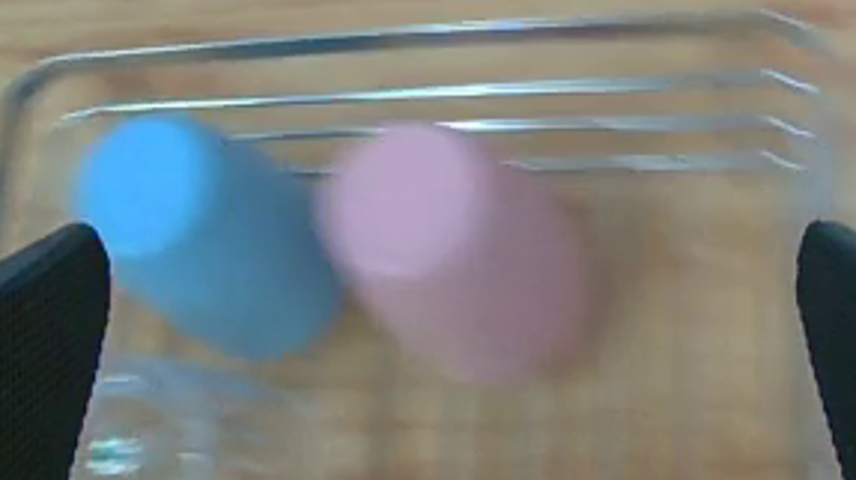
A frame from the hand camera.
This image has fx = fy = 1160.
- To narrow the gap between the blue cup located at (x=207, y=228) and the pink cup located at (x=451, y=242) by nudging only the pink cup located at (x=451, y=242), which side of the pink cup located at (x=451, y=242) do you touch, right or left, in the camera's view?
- Right
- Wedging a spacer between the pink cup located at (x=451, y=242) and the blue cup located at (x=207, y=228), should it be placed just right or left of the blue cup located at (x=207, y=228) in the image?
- Right
